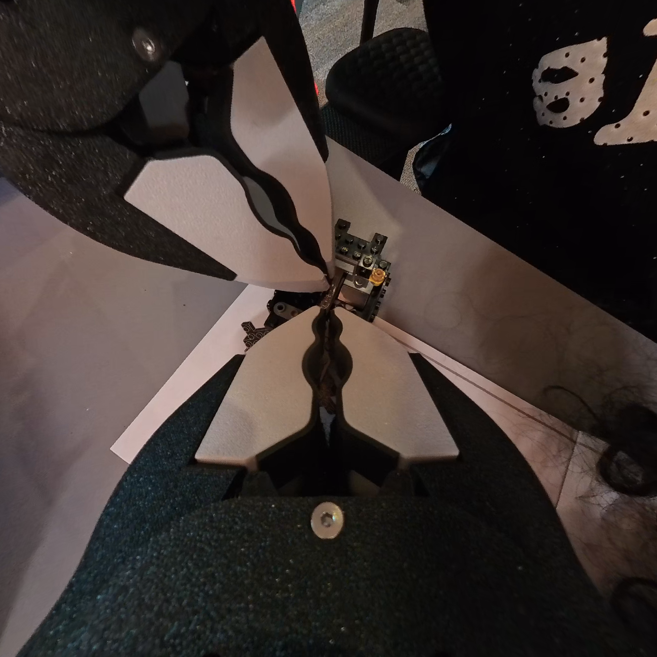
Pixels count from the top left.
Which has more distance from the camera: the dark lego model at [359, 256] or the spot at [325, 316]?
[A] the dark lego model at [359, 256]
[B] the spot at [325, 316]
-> [A] the dark lego model at [359, 256]
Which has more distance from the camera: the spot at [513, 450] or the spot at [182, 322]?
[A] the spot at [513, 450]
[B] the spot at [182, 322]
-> [B] the spot at [182, 322]
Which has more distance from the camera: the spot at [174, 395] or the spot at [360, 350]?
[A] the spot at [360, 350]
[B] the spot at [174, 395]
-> [B] the spot at [174, 395]
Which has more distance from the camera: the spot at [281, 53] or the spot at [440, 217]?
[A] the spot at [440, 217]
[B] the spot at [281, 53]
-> [A] the spot at [440, 217]
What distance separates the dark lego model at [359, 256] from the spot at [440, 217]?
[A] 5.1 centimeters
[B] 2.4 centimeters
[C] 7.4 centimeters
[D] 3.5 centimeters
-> [C] 7.4 centimeters
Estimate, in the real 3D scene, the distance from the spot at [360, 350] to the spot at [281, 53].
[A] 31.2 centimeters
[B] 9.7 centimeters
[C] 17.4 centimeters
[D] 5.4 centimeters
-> [B] 9.7 centimeters
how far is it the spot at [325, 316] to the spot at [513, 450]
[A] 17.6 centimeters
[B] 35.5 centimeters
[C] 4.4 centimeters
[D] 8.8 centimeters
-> [D] 8.8 centimeters
